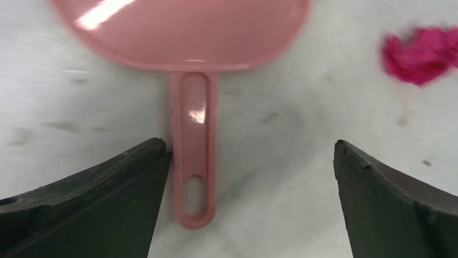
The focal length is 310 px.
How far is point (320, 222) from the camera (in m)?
0.20
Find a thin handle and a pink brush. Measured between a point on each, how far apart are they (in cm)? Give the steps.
Thin handle: pixel (194, 86), depth ≈ 14.9 cm
Pink brush: pixel (186, 3), depth ≈ 13.8 cm
Offset in the image plane ≈ 3.6 cm
Depth offset = 14.9 − 13.8 = 1.1 cm
Straight-line distance = √(offset in the image plane² + depth offset²) = √(3.6² + 1.1²) = 3.8 cm
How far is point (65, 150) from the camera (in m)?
0.14
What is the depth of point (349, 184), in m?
0.12
